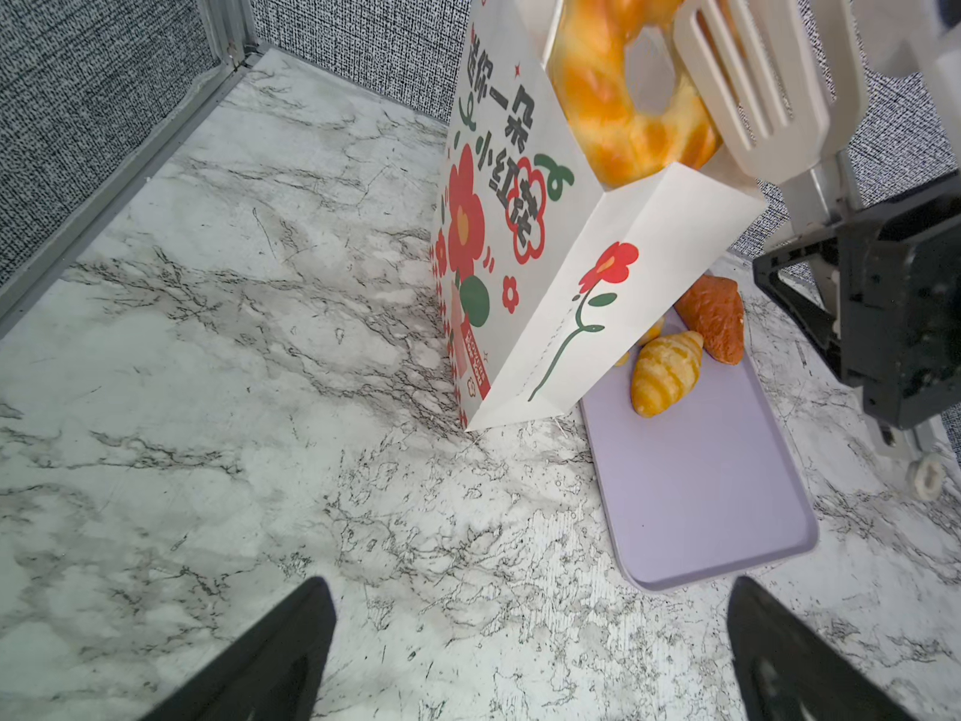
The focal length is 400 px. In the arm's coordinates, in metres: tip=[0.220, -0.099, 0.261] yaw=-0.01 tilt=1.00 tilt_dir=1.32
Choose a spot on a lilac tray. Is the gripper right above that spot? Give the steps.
Lilac tray: at (703, 491)
Going straight down, the gripper lands at: (406, 602)
Gap right in the picture: about 0.300 m
Gap up in the picture: about 0.096 m
Picture right, in the arm's axes = (cos(yaw), sin(yaw)) = (cos(-0.01), sin(-0.01)) = (1.000, -0.010)
Picture up, in the arm's axes = (-sin(yaw), cos(yaw)) = (0.010, 1.000)
Move = gap right * picture right + gap up * picture up = 0.300 * (1.000, -0.010) + 0.096 * (0.010, 1.000) = (0.301, 0.093) m
Goal = tip + move = (0.220, -0.099) + (0.301, 0.093) = (0.521, -0.006) m
Length of the move = sqrt(0.301^2 + 0.093^2) = 0.315 m
Lined up (within 0.02 m)? 0.315 >= 0.02, so no
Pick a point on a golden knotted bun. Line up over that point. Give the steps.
Golden knotted bun: at (630, 143)
Going straight down, the gripper lands at: (406, 602)
Gap right in the picture: about 0.046 m
Gap up in the picture: about 0.162 m
Picture right, in the arm's axes = (cos(yaw), sin(yaw)) = (cos(-0.01), sin(-0.01)) = (1.000, -0.010)
Picture up, in the arm's axes = (-sin(yaw), cos(yaw)) = (0.010, 1.000)
Move = gap right * picture right + gap up * picture up = 0.046 * (1.000, -0.010) + 0.162 * (0.010, 1.000) = (0.048, 0.162) m
Goal = tip + move = (0.220, -0.099) + (0.048, 0.162) = (0.268, 0.063) m
Length of the move = sqrt(0.048^2 + 0.162^2) = 0.169 m
Lined up to begin with (within 0.02 m)? 0.169 >= 0.02, so no
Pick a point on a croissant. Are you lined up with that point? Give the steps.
Croissant: at (666, 371)
Going straight down, the gripper lands at: (406, 602)
Gap right in the picture: about 0.248 m
Gap up in the picture: about 0.205 m
Picture right, in the arm's axes = (cos(yaw), sin(yaw)) = (cos(-0.01), sin(-0.01)) = (1.000, -0.010)
Picture up, in the arm's axes = (-sin(yaw), cos(yaw)) = (0.010, 1.000)
Move = gap right * picture right + gap up * picture up = 0.248 * (1.000, -0.010) + 0.205 * (0.010, 1.000) = (0.250, 0.203) m
Goal = tip + move = (0.220, -0.099) + (0.250, 0.203) = (0.470, 0.104) m
Length of the move = sqrt(0.250^2 + 0.203^2) = 0.322 m
Lined up (within 0.02 m)? 0.322 >= 0.02, so no
